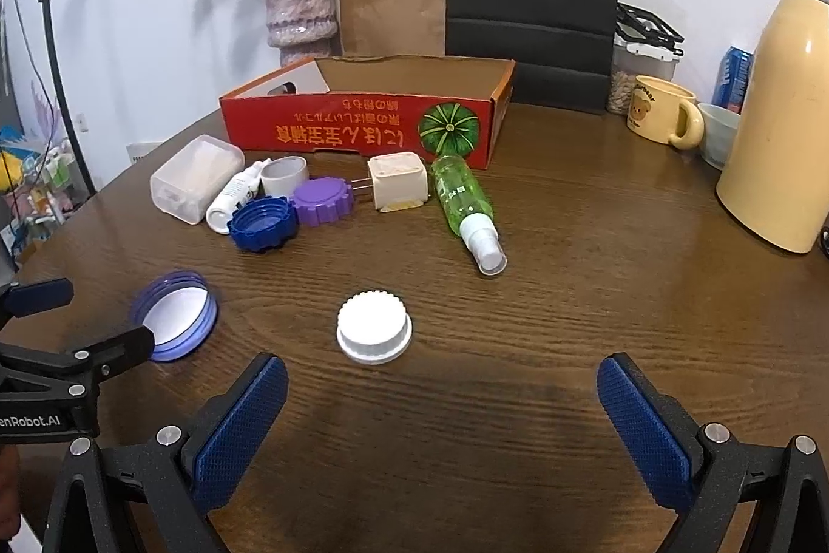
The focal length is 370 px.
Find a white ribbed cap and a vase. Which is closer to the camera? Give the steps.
White ribbed cap: at (375, 329), depth: about 18.3 cm
Vase: at (301, 6), depth: about 49.8 cm
Comparison: 18.3 < 49.8
Answer: white ribbed cap
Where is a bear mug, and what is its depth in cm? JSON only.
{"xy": [661, 110], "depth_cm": 41.2}
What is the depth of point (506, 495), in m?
0.130
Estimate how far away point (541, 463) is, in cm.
14.1
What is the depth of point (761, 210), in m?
0.260
